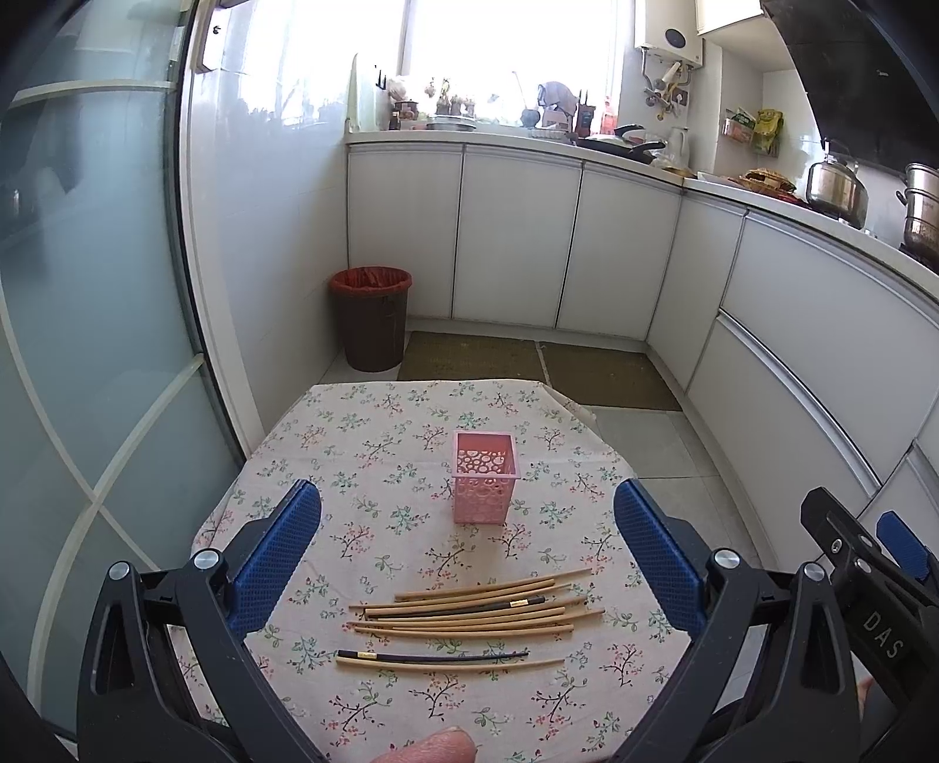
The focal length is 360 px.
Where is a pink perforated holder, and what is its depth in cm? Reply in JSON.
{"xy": [485, 483], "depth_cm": 41.0}
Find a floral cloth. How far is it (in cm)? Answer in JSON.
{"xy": [375, 445], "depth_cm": 55.7}
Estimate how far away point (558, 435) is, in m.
0.615
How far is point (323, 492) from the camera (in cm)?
47.1
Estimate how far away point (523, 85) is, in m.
1.320
